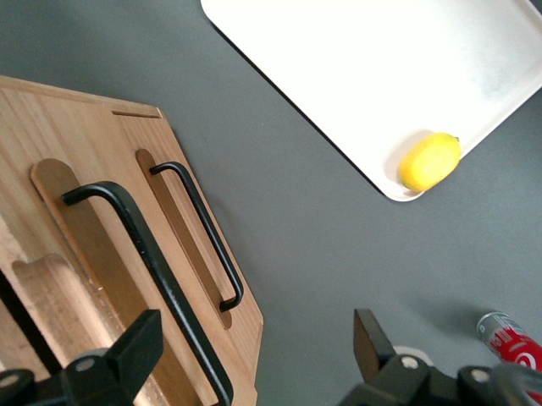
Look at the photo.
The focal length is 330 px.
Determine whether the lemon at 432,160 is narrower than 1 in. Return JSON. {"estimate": false}
